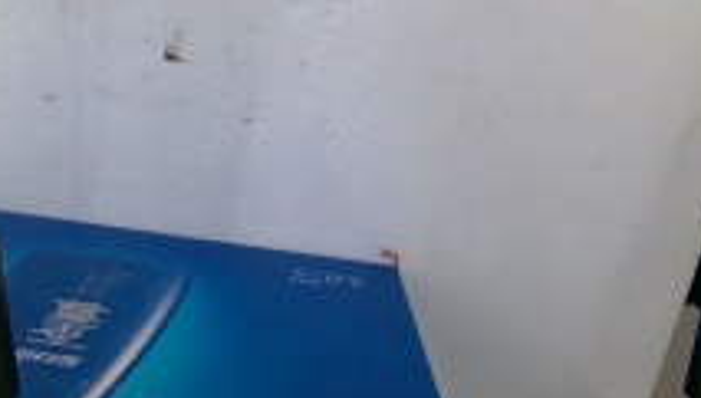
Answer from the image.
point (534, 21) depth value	32 cm
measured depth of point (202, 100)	31 cm
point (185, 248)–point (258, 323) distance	8 cm
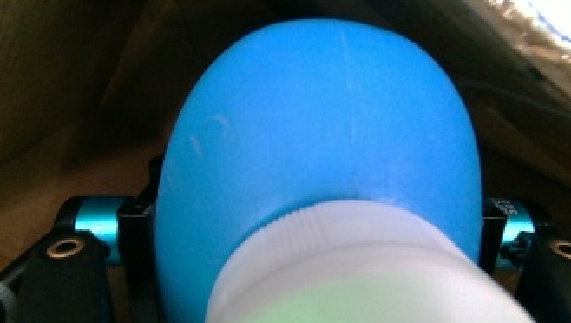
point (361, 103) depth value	7 cm
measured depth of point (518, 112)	8 cm
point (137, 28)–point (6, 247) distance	14 cm
